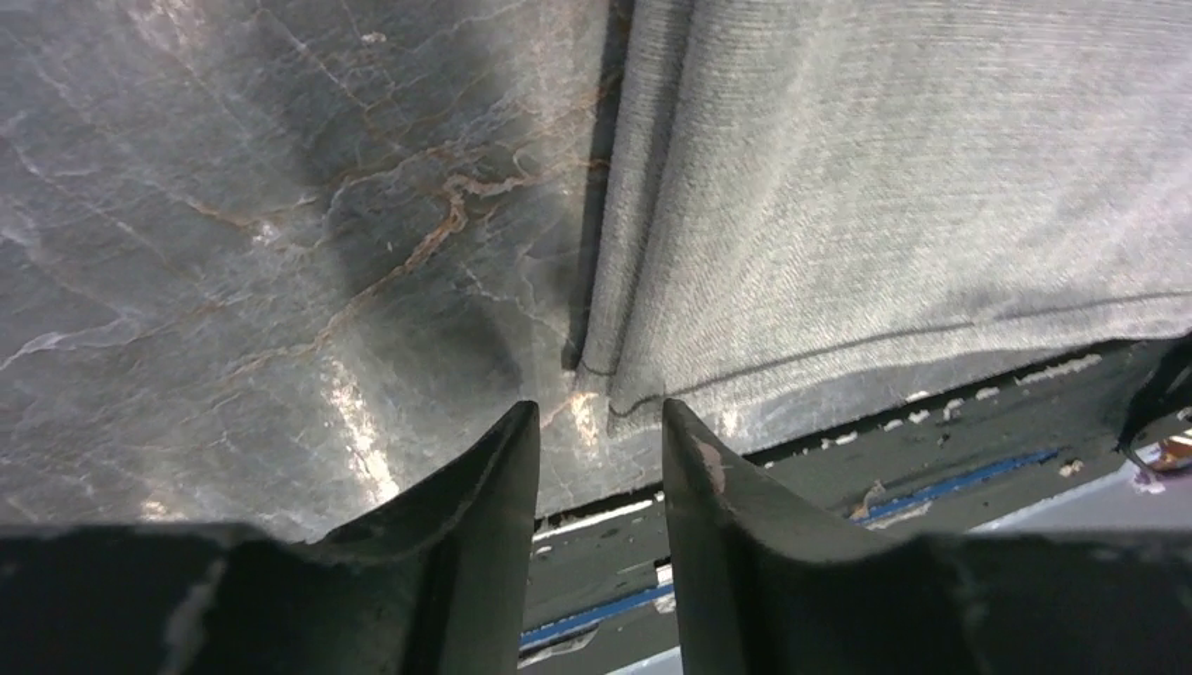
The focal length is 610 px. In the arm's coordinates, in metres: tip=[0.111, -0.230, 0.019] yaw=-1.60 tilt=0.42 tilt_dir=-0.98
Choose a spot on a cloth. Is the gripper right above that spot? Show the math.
Cloth: pixel (900, 189)
Spot straight below the gripper: (581, 383)
Gap right in the image ≈ 0.084 m
Gap up in the image ≈ 0.043 m
Image right, in the arm's axes = (cos(yaw), sin(yaw)) = (cos(-1.60), sin(-1.60)) = (-0.029, -1.000)
Image up, in the arm's axes = (-sin(yaw), cos(yaw)) = (1.000, -0.029)
Move = gap right * image right + gap up * image up = 0.084 * (-0.029, -1.000) + 0.043 * (1.000, -0.029) = (0.041, -0.085) m
New position = tip + move = (0.111, -0.230) + (0.041, -0.085) = (0.152, -0.315) m
Length of the move = sqrt(0.041^2 + (-0.085)^2) = 0.094 m
Lined up (within 0.02 m)? 0.094 >= 0.02, so no
